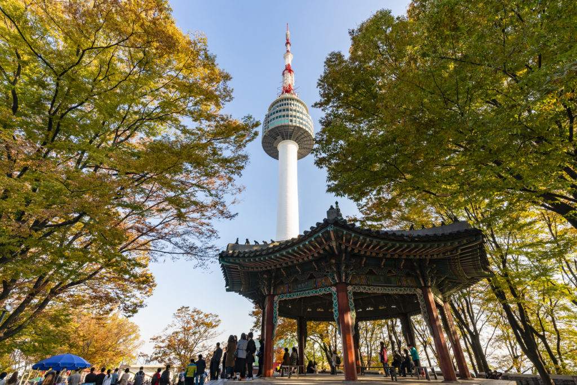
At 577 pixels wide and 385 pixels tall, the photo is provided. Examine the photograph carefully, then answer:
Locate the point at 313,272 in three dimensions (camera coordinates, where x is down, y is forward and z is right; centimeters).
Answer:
(320, 1093, 100)

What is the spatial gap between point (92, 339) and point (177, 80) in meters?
30.2

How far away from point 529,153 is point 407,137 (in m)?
2.94

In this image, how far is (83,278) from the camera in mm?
10086

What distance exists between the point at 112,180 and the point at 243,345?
7.58 meters

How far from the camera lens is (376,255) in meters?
10.3

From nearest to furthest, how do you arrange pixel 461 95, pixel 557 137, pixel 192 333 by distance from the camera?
pixel 557 137, pixel 461 95, pixel 192 333

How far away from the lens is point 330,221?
8984 millimetres

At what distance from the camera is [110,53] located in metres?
9.07

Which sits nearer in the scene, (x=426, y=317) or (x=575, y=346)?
(x=426, y=317)

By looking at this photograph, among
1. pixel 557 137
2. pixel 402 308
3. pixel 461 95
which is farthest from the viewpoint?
pixel 402 308

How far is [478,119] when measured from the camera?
6.98 metres

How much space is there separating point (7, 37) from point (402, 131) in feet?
39.5

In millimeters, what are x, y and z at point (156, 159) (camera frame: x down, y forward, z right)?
(-1087, 8930, -4301)

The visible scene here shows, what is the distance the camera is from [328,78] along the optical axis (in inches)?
472

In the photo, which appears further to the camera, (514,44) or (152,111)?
(152,111)

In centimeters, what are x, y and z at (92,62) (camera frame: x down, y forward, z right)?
(-438, 923, -664)

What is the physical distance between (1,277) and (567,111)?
1613cm

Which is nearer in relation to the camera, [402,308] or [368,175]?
[368,175]

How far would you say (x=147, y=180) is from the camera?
970cm

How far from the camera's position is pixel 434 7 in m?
7.54

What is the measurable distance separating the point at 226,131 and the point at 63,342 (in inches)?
591

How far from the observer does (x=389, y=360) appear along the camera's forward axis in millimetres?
26500
